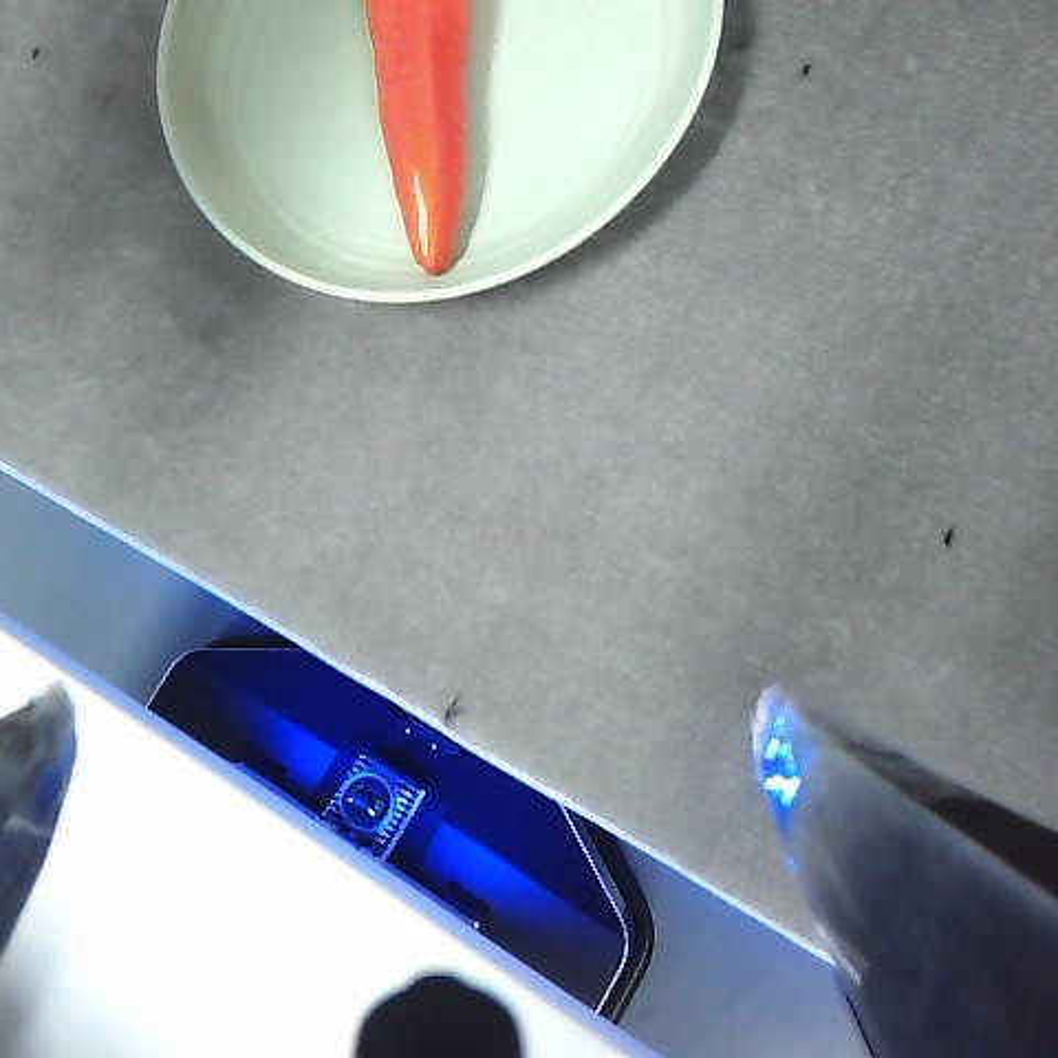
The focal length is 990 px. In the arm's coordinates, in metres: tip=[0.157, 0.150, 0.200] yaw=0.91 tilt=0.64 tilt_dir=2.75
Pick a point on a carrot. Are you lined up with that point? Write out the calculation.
Carrot: at (417, 34)
Where the gripper would land if lowered straight down: (535, 749)
Gap right in the picture ~ -0.034 m
Gap up in the picture ~ 0.242 m
Picture right, in the arm's axes = (cos(yaw), sin(yaw)) = (cos(0.91), sin(0.91)) = (0.614, 0.790)
Picture up, in the arm's axes = (-sin(yaw), cos(yaw)) = (-0.790, 0.614)
Move = gap right * picture right + gap up * picture up = -0.034 * (0.614, 0.790) + 0.242 * (-0.790, 0.614) = (-0.212, 0.122) m
New position = tip + move = (0.157, 0.150) + (-0.212, 0.122) = (-0.055, 0.272) m
Length of the move = sqrt((-0.212)**2 + 0.122**2) = 0.245 m
Lined up (within 0.02 m)? 0.245 >= 0.02, so no
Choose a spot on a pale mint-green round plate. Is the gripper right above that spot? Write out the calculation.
Pale mint-green round plate: at (585, 87)
Where the gripper would land if lowered straight down: (535, 749)
Gap right in the picture ~ 0.022 m
Gap up in the picture ~ 0.229 m
Picture right, in the arm's axes = (cos(yaw), sin(yaw)) = (cos(0.91), sin(0.91)) = (0.614, 0.790)
Picture up, in the arm's axes = (-sin(yaw), cos(yaw)) = (-0.790, 0.614)
Move = gap right * picture right + gap up * picture up = 0.022 * (0.614, 0.790) + 0.229 * (-0.790, 0.614) = (-0.167, 0.158) m
New position = tip + move = (0.157, 0.150) + (-0.167, 0.158) = (-0.010, 0.308) m
Length of the move = sqrt((-0.167)**2 + 0.158**2) = 0.230 m
Lined up (within 0.02 m)? 0.230 >= 0.02, so no
